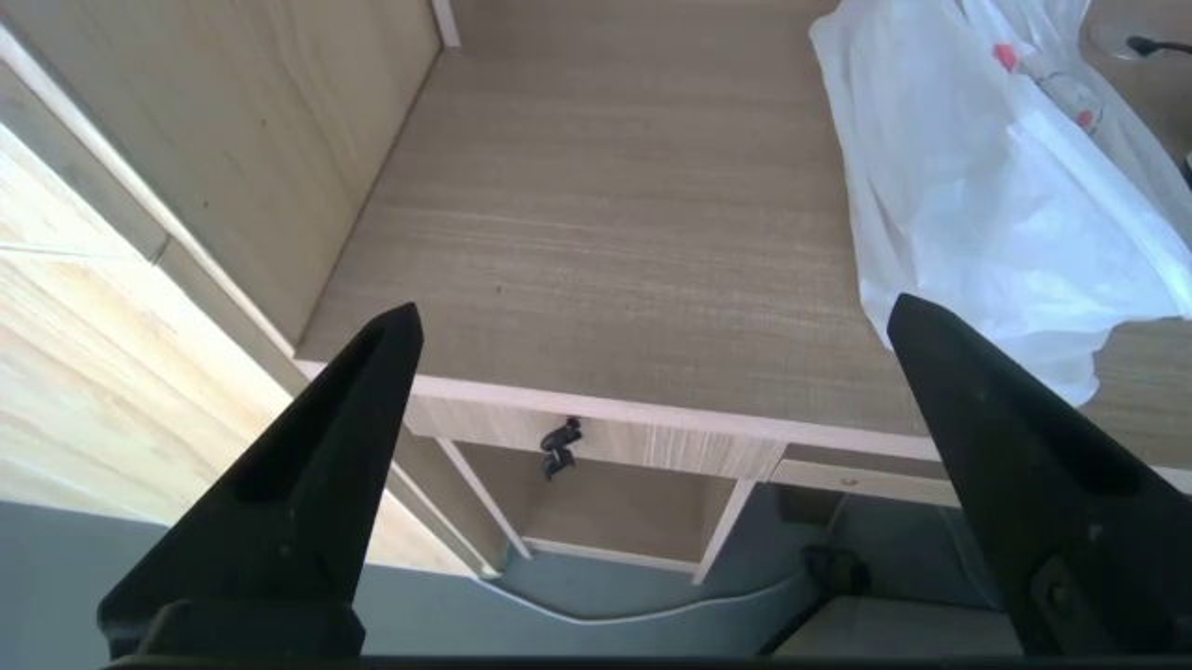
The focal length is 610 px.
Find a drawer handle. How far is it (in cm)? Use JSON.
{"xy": [561, 458], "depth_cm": 41.8}
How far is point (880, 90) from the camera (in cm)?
36.2
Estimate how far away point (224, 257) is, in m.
0.31
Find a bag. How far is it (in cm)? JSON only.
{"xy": [1019, 196], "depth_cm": 26.4}
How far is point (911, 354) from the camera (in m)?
0.12
